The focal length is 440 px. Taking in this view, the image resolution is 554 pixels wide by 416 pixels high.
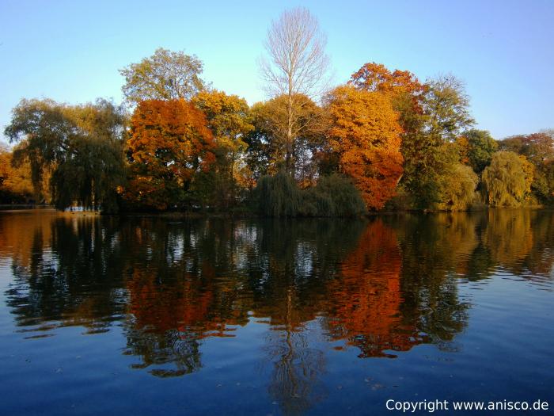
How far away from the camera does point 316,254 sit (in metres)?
16.8

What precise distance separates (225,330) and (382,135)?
3754cm

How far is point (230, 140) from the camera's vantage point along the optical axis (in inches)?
1791

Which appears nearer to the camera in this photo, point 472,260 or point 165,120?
point 472,260

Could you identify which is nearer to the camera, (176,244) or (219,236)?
(176,244)

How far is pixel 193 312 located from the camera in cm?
893

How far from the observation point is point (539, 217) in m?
40.6

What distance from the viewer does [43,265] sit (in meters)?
14.4

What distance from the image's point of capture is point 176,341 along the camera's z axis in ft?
23.7

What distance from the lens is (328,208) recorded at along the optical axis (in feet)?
126

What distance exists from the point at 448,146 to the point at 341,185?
16.0 metres

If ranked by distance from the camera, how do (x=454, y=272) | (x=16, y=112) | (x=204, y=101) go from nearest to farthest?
(x=454, y=272) < (x=16, y=112) < (x=204, y=101)

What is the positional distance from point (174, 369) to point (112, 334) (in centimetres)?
202

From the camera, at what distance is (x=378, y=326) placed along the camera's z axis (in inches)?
318

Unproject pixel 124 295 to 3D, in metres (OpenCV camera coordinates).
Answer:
(-3.57, 2.04, 10.37)

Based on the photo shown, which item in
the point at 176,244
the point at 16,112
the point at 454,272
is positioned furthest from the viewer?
the point at 16,112

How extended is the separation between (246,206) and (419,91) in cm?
2652

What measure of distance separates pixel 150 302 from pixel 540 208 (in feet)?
212

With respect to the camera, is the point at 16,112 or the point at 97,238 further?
the point at 16,112

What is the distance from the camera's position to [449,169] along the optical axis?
1896 inches

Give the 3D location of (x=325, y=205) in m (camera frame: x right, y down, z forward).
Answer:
(4.26, -0.21, 38.66)

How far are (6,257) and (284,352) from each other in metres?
13.5

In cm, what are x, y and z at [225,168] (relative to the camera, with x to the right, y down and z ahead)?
(-506, -386, 4316)
